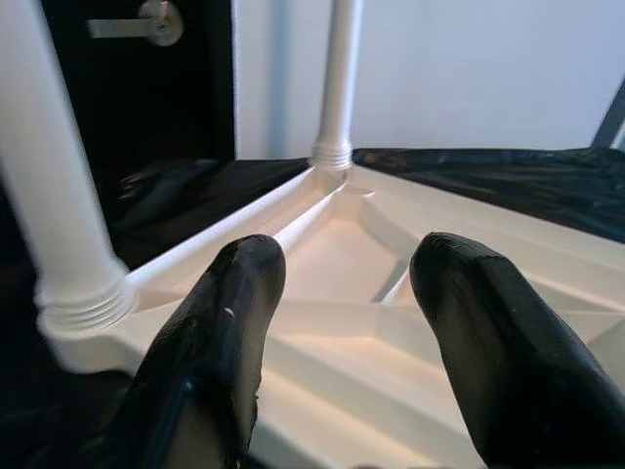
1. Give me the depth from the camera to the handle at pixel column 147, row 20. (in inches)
24.6 inches
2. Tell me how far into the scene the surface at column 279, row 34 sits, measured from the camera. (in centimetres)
59.8 centimetres
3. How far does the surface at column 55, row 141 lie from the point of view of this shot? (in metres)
0.194 metres
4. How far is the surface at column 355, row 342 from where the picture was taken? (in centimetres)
28.3 centimetres
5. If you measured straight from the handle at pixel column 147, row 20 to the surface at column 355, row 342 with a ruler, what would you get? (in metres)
0.614 metres
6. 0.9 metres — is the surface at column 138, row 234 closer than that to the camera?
Yes
